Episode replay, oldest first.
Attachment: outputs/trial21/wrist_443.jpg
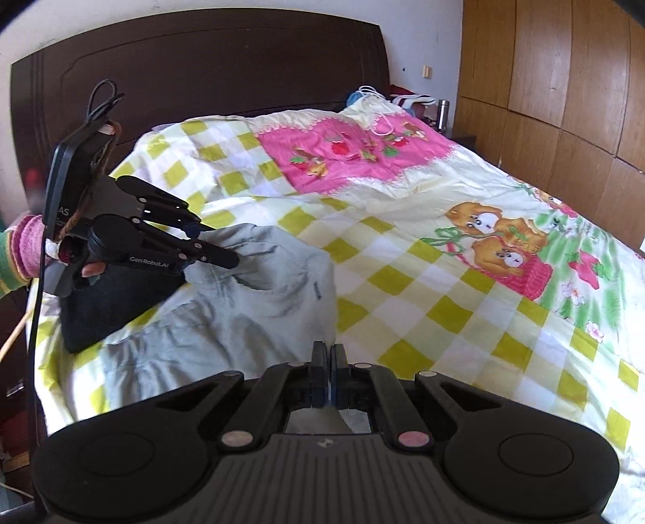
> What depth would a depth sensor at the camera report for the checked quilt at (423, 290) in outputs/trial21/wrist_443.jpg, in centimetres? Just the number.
43.9
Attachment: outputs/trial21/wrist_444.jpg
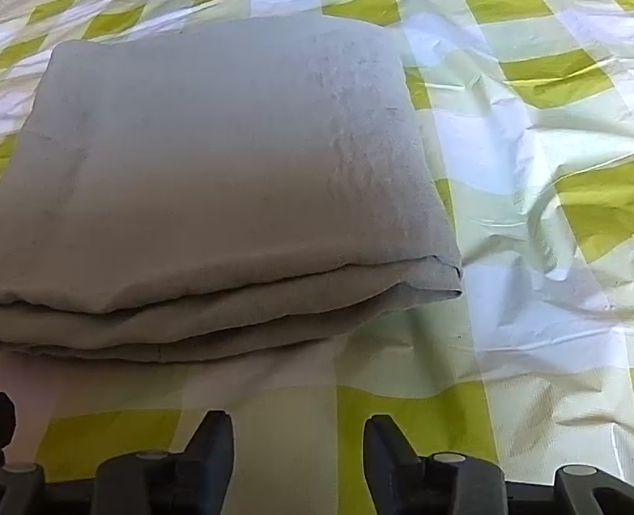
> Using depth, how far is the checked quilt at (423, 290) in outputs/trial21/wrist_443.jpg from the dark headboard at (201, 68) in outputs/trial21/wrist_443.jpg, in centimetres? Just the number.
92.3
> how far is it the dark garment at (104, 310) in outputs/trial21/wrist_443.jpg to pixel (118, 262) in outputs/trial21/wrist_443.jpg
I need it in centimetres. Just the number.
26.6
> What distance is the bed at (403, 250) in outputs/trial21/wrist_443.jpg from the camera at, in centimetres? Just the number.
52.2
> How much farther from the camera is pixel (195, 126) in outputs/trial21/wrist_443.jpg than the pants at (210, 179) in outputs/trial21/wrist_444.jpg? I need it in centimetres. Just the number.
40.7
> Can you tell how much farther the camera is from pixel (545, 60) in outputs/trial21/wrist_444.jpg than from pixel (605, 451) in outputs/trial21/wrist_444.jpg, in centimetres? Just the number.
16.7
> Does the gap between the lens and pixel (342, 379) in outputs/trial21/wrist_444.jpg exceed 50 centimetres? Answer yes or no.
No.
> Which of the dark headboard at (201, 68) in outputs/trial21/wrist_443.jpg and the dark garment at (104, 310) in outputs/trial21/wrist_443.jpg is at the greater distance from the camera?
dark headboard
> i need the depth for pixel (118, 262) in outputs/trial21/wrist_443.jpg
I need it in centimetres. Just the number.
18.3
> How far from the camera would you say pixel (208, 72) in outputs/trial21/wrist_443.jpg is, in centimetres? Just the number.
74.9
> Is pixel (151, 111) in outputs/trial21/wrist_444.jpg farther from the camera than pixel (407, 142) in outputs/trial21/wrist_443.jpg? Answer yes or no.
No.
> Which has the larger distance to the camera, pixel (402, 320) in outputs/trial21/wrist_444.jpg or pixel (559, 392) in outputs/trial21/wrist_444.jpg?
pixel (402, 320) in outputs/trial21/wrist_444.jpg
